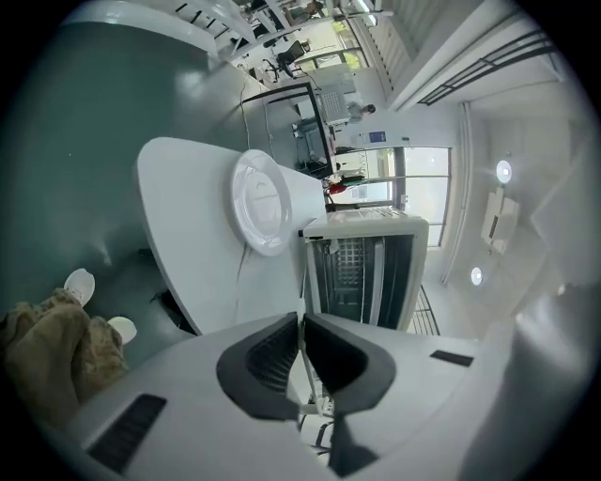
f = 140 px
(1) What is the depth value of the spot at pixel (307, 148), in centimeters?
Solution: 336.7 cm.
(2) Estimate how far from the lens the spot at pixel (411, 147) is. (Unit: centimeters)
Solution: 324.2 cm.
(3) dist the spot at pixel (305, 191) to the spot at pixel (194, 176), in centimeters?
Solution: 31.9 cm.
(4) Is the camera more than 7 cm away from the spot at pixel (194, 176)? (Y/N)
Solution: Y.
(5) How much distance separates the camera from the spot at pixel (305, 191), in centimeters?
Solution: 41.5 cm.
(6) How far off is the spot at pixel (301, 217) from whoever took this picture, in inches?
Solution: 14.3 in.
